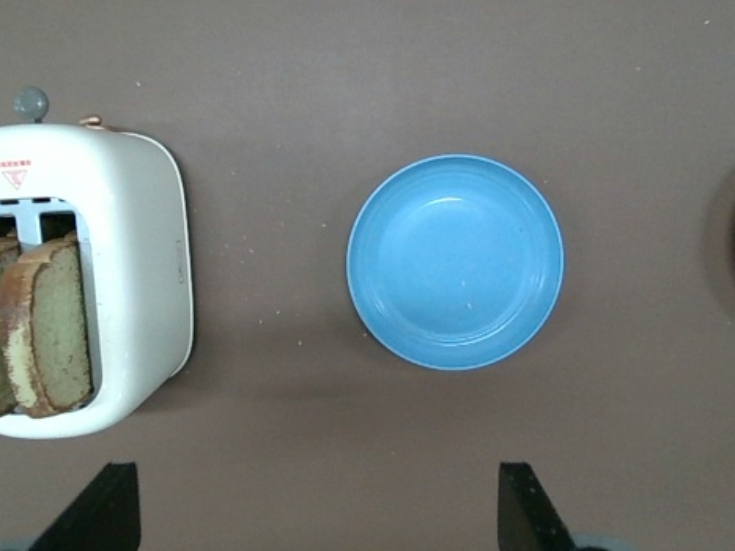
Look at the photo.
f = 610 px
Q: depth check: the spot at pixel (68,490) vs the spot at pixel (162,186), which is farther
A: spot at pixel (68,490)
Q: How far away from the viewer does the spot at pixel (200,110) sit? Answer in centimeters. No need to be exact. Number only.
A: 56
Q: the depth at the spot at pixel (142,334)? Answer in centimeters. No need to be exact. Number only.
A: 45
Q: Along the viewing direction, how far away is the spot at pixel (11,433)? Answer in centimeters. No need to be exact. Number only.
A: 43
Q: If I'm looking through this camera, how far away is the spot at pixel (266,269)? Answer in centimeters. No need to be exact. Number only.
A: 58
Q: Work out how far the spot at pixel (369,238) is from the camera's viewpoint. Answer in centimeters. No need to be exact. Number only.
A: 56
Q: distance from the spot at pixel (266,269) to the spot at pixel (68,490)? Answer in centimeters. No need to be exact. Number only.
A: 30
